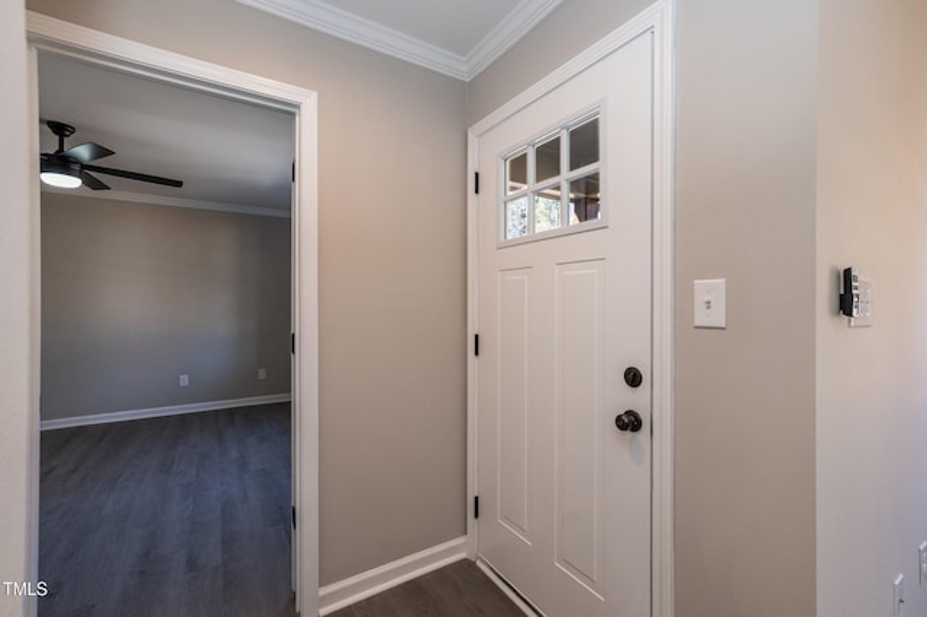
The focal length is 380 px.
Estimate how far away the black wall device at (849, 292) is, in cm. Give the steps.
Edge pixels: (849, 266), (849, 317)
True size ≈ 12.0 cm
Size in pixels = 317 - 266 = 51 px
Distance = focal length · true size / size in pixels = 380 · 12.0 / 51 = 89.4 cm
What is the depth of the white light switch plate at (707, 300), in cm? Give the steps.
Edge pixels: (709, 278), (709, 328)
True size ≈ 13.3 cm
Size in pixels = 328 - 278 = 50 px
Distance = focal length · true size / size in pixels = 380 · 13.3 / 50 = 101.1 cm
